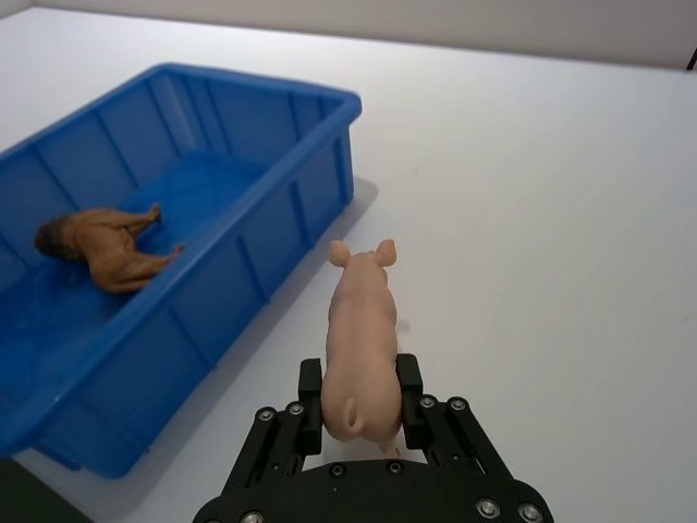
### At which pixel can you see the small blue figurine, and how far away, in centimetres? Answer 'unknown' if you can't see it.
unknown

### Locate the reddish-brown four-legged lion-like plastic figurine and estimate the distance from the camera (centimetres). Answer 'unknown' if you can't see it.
109,246, 25.2 centimeters

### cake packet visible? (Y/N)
N

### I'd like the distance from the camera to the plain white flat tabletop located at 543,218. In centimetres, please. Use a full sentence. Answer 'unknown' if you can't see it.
The plain white flat tabletop located at 543,218 appears at a camera distance of 27.5 centimeters.

